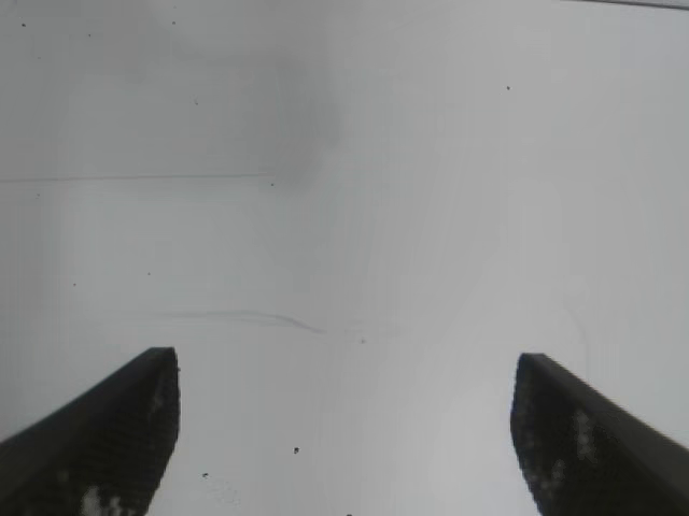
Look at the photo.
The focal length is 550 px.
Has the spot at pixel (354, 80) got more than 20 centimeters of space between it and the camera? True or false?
true
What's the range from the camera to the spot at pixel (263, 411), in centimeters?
~27.9 centimeters
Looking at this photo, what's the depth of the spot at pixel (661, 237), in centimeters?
~28.0 centimeters
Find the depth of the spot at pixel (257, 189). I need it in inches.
~10.9 inches
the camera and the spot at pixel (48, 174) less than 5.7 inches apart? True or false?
false
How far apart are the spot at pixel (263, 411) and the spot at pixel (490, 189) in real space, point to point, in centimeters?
~16.0 centimeters
